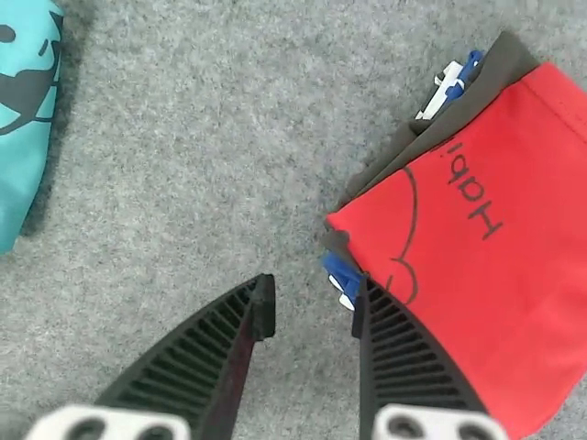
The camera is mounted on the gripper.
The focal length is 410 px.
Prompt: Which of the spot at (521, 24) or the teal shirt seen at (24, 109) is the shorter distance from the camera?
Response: The teal shirt seen at (24, 109) is in front.

